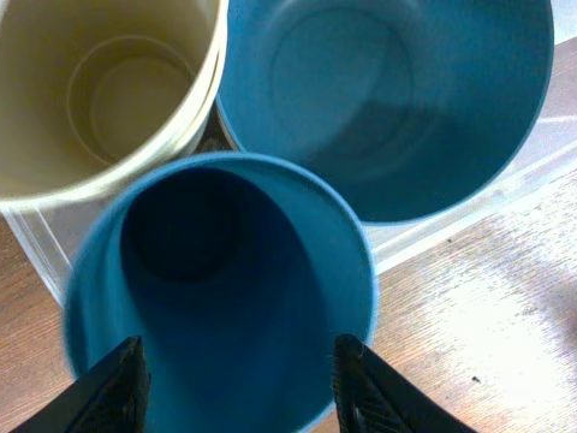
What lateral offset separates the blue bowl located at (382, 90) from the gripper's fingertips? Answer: 3.5 inches right.
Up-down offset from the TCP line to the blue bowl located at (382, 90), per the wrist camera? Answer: 1.4 inches up.
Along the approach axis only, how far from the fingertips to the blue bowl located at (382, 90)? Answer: ~7.6 inches.
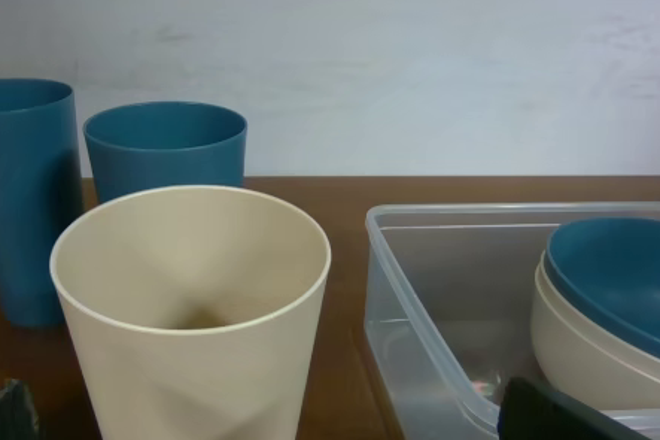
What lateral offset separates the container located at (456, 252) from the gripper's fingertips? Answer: 5.3 inches right.
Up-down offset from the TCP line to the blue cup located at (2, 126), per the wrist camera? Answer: 0.2 inches up.
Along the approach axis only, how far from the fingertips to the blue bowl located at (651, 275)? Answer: ~9.4 inches.
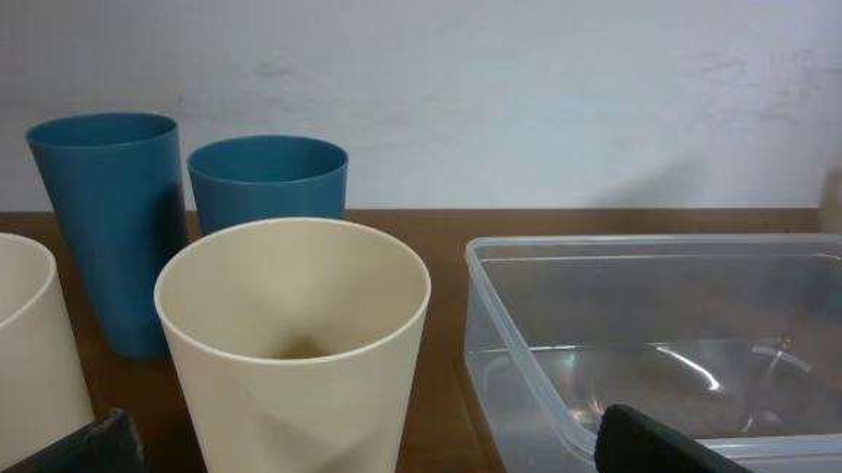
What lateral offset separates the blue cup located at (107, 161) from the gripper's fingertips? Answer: 6.3 inches left.
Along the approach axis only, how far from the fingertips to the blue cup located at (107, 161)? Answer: ~8.2 inches.
